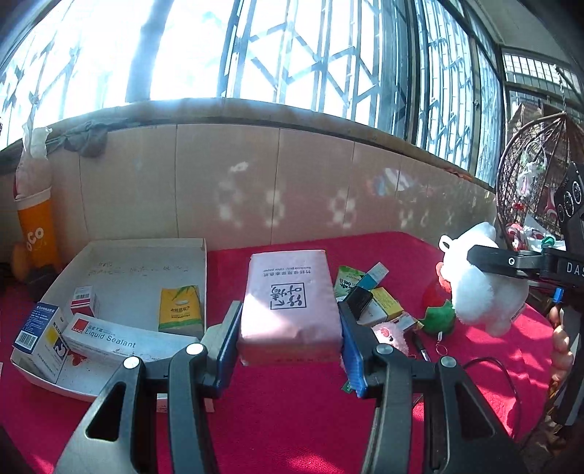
more remote of the surface at (265, 372) and the surface at (445, 333): surface at (445, 333)
farther of the surface at (408, 218) and the surface at (173, 306): surface at (408, 218)
the surface at (437, 156) z-depth (mm): 732
Distance (the surface at (213, 139), the surface at (437, 156)) (mm): 856
depth reading for the surface at (258, 264) (mm): 139
camera range to the surface at (213, 139) (mm): 359
the surface at (258, 264) ↔ the surface at (265, 372) distance (mm): 138
the surface at (173, 306) / the surface at (408, 218) distance (mm): 744
